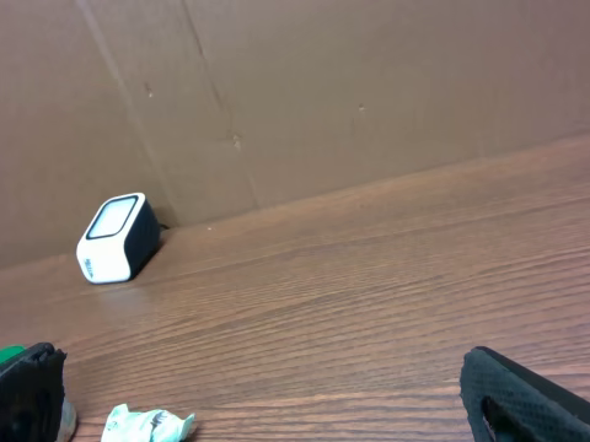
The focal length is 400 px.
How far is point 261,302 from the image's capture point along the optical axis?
0.433 m

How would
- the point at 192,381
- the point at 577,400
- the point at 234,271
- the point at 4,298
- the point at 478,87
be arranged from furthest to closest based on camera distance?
the point at 4,298, the point at 478,87, the point at 234,271, the point at 192,381, the point at 577,400

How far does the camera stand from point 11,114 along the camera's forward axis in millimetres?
629

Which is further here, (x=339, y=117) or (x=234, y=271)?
(x=339, y=117)

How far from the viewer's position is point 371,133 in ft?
1.948

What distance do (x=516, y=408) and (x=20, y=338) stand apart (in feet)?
1.979

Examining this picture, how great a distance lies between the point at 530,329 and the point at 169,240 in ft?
1.713

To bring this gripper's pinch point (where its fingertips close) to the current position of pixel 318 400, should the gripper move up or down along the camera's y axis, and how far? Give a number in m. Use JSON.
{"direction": "down", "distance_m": 0.102}

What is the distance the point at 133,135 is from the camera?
2.057ft

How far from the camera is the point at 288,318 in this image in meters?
0.398

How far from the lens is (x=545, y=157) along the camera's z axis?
0.541 m

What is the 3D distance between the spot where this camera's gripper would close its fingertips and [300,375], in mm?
254

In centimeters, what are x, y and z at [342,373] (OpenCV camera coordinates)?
(3.7, 12.2, 32.1)

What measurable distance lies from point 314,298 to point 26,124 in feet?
1.872

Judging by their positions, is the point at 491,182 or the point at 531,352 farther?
the point at 491,182

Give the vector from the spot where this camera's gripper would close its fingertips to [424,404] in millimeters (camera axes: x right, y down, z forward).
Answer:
(95, 92, 185)

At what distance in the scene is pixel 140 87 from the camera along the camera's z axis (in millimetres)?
588

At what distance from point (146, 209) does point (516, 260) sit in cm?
49.3

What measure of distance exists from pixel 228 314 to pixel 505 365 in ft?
1.219

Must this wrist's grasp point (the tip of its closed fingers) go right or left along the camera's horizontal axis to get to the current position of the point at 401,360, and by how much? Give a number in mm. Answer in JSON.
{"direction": "right", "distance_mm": 88}

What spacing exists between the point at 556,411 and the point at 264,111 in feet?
1.855

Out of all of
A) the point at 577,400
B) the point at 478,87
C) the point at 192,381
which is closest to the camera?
the point at 577,400

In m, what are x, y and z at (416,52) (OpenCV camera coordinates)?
(0.160, -0.225, 0.537)

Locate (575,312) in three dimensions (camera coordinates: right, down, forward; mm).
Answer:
(213, 70, 314)

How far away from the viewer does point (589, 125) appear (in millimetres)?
565

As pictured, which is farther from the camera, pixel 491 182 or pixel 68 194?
pixel 68 194

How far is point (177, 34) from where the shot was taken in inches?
21.59
